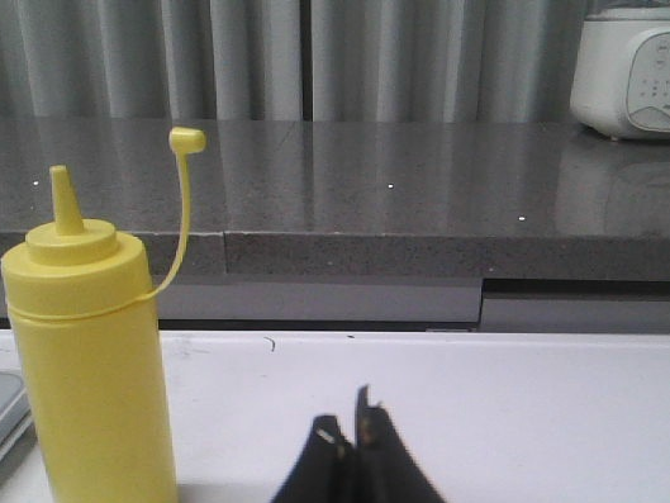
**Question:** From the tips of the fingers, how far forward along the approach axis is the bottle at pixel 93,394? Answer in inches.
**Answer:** About 5.9 inches.

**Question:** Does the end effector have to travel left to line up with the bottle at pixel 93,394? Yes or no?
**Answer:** yes

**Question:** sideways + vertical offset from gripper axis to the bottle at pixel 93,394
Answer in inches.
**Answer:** Left by 4.6 inches, down by 2.9 inches.

